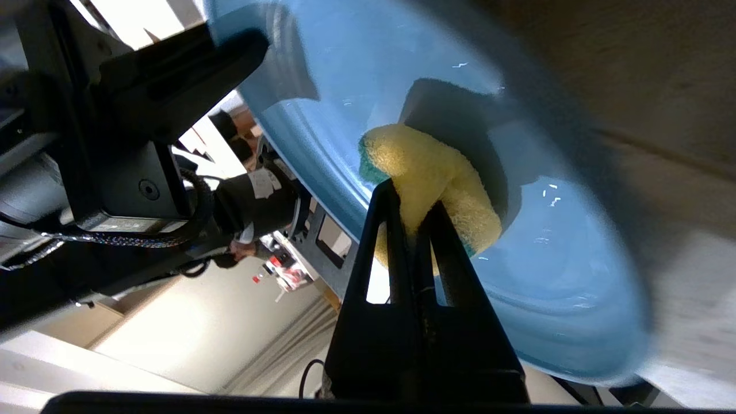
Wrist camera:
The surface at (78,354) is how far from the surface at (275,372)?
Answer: 200.4 centimetres
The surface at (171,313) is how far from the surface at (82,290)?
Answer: 368.9 centimetres
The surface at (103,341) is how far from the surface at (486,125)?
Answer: 407.3 centimetres
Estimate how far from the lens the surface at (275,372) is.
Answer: 441.0 centimetres
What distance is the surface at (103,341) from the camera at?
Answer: 320.5 centimetres
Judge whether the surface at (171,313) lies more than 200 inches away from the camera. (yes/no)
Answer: no
